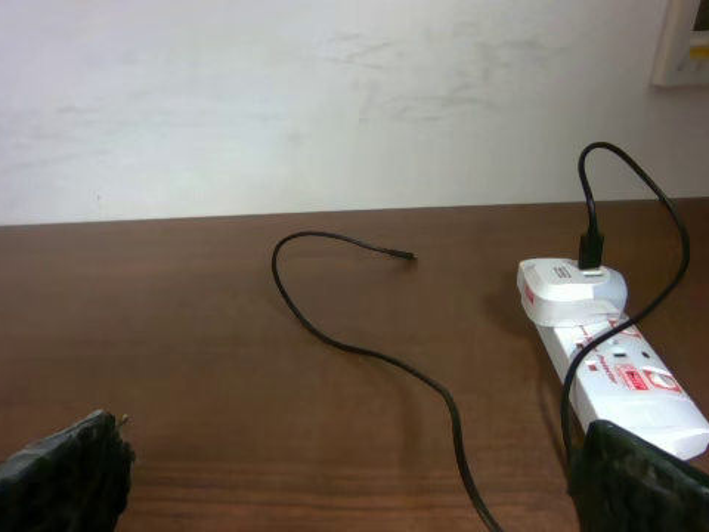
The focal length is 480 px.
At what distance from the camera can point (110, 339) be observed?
415 mm

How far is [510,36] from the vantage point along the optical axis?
52.3 centimetres

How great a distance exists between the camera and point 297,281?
48.3 cm

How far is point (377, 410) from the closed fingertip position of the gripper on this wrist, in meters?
0.24

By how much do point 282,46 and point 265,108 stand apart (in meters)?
0.07

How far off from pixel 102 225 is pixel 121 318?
0.25 m

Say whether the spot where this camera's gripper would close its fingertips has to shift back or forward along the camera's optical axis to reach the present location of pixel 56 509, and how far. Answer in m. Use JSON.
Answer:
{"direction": "back", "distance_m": 0.020}

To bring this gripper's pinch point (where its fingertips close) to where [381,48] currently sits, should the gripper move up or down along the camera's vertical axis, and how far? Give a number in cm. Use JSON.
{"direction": "up", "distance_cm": 27.7}

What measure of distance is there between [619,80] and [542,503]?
48.6cm

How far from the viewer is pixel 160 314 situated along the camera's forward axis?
0.45m

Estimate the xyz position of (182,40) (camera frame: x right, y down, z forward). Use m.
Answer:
(-0.192, -0.252, 0.532)

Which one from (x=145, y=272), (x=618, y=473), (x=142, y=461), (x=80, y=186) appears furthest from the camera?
(x=80, y=186)

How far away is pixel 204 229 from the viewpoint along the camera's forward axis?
1.983ft

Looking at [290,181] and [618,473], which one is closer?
[618,473]

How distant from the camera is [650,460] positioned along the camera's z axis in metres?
0.07

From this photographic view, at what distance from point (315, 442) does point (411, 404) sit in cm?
7.1

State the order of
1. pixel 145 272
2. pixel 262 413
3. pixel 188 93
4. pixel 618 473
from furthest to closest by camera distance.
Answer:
pixel 188 93 > pixel 145 272 > pixel 262 413 > pixel 618 473

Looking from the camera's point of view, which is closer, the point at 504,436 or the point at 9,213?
the point at 504,436

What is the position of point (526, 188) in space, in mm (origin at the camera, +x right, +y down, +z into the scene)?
(220, -99, 611)

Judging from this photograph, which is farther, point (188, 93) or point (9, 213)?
point (9, 213)

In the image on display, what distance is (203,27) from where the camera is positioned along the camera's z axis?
52.5 cm

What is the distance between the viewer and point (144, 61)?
544mm

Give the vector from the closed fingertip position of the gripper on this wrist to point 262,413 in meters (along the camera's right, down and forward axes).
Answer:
(-0.063, 0.067, 0.236)

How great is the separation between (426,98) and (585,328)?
0.33 meters

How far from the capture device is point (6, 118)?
22.84 inches

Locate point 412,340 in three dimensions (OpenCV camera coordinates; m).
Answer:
(0.048, 0.061, 0.391)

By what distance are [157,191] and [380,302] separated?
359mm
